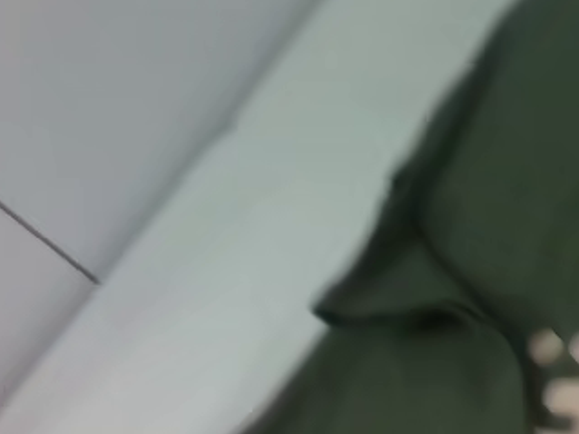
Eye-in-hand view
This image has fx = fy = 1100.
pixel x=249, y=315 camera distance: 63 cm
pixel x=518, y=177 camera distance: 50 cm
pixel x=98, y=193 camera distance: 89 cm
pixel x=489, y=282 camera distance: 46 cm
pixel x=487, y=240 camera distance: 49 cm
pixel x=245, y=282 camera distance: 66 cm
